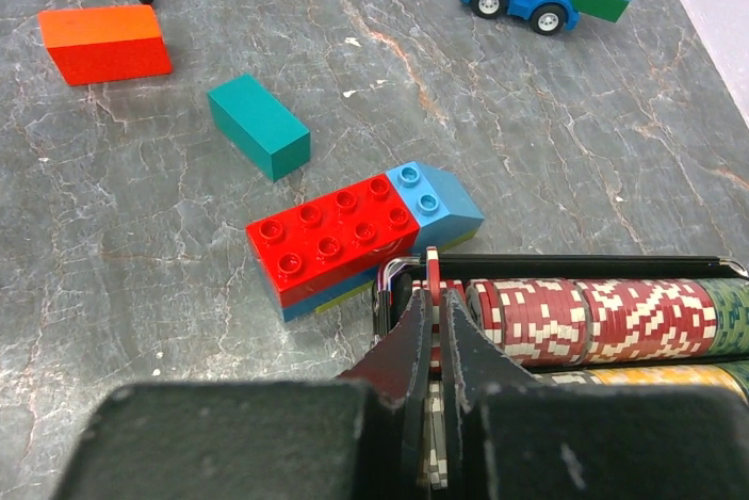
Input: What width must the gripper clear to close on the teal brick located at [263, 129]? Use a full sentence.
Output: From the image, the width of the teal brick located at [263, 129] is estimated at 3.3 cm.
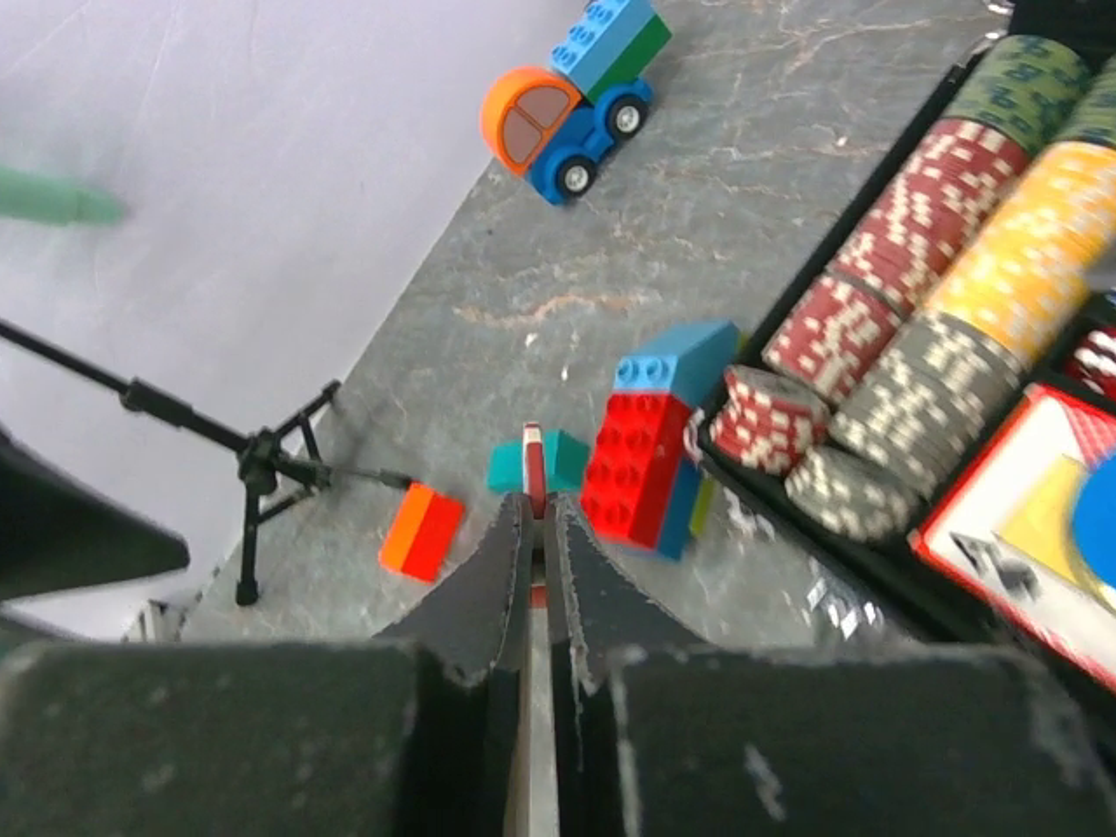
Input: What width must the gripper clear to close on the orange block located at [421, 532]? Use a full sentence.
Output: From the image, the width of the orange block located at [421, 532] is estimated at 3.5 cm.
